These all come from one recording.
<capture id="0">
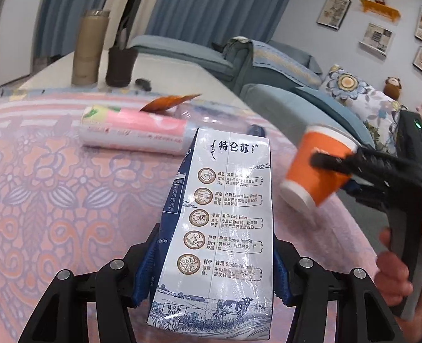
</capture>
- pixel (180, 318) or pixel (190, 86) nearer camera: pixel (180, 318)
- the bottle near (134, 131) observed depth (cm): 20
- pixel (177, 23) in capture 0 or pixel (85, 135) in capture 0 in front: pixel (85, 135) in capture 0
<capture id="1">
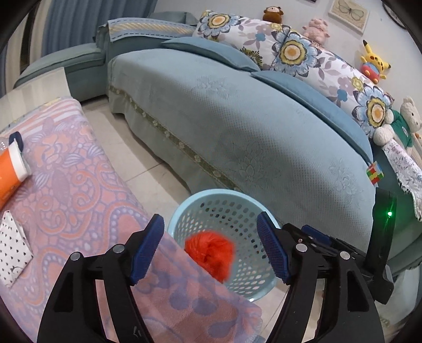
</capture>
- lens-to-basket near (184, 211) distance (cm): 34
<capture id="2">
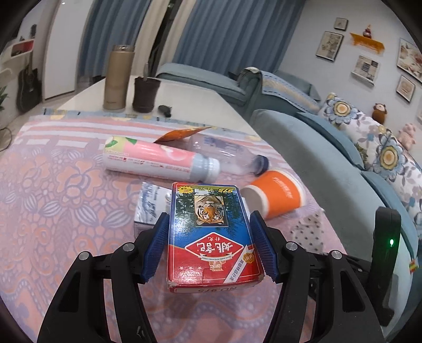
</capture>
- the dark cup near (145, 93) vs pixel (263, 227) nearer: pixel (263, 227)
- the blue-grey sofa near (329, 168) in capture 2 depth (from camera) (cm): 56
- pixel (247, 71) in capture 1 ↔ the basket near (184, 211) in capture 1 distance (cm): 73
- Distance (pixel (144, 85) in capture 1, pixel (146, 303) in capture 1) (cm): 68
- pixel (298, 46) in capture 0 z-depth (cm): 164
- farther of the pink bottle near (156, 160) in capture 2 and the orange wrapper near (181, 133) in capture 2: orange wrapper
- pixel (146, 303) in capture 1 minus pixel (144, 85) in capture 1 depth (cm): -45
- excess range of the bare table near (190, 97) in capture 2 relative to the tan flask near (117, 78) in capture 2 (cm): 34
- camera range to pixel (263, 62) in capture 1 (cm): 74
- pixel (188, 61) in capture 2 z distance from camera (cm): 170
